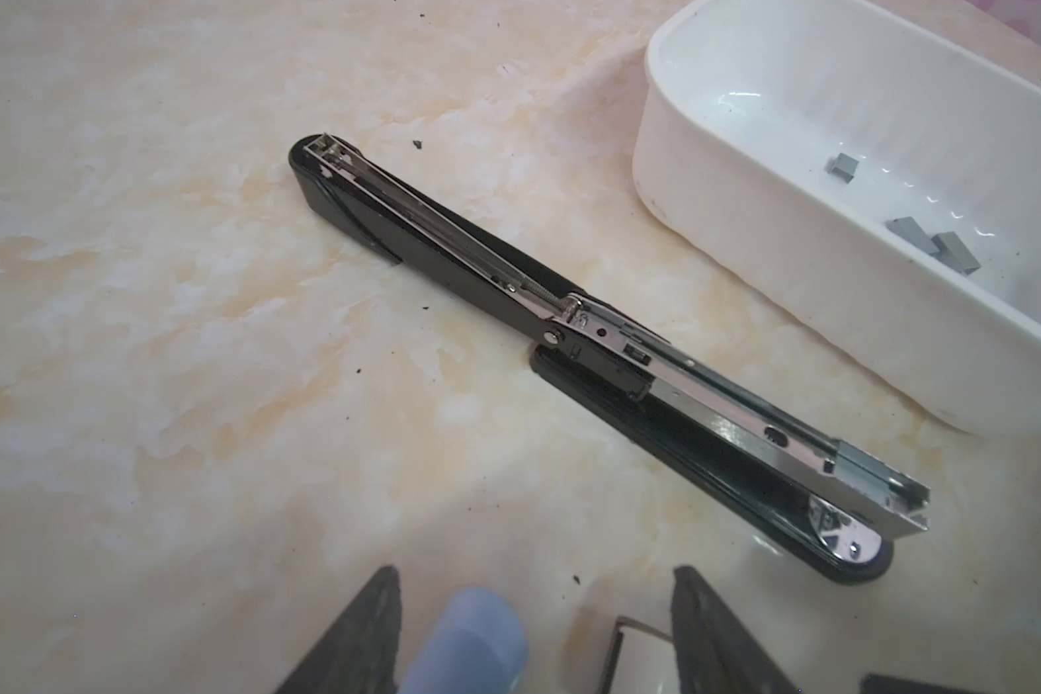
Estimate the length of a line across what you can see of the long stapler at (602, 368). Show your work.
Real size: about 26.6 cm
Opposite edges: (302, 189), (892, 541)
Size in pixels = sqrt((892 - 302)^2 + (541 - 189)^2) = 687 px
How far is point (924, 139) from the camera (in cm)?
25.5
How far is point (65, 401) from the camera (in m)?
0.16
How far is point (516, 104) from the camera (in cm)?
27.3
